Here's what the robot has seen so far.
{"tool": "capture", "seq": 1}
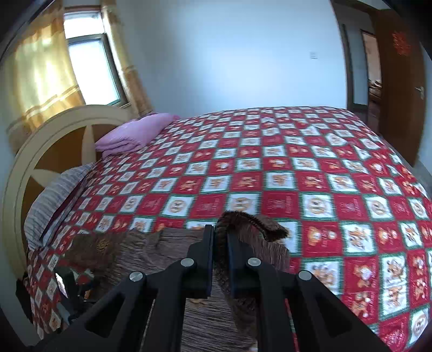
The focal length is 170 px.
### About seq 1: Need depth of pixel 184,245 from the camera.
around 36.4 centimeters

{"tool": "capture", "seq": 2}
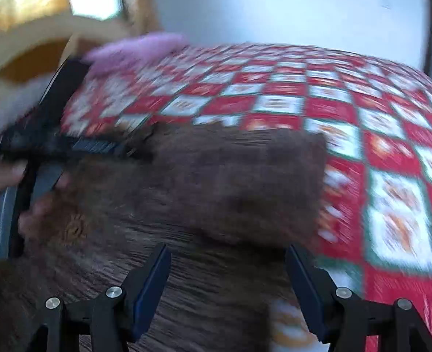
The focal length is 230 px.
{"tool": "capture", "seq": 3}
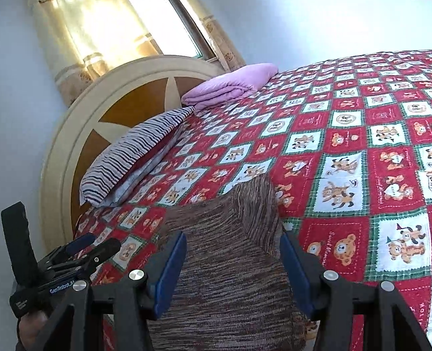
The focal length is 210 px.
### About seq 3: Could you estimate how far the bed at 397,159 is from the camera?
around 23.7 centimeters

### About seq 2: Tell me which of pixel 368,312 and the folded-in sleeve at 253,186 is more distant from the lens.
the folded-in sleeve at 253,186

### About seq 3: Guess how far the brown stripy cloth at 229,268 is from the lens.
around 22.3 centimeters

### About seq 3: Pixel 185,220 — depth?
around 32.2 centimeters

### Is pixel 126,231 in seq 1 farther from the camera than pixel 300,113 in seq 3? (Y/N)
N

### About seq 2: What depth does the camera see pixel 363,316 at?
around 5.1 centimeters

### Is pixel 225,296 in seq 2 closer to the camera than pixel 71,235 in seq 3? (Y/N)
Y

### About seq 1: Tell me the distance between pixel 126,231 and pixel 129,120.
around 142.8 centimeters

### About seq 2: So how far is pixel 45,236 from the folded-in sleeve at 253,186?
around 26.4 centimeters

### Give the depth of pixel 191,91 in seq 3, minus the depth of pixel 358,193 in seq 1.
89.7 centimeters

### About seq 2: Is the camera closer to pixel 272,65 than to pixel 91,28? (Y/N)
Y

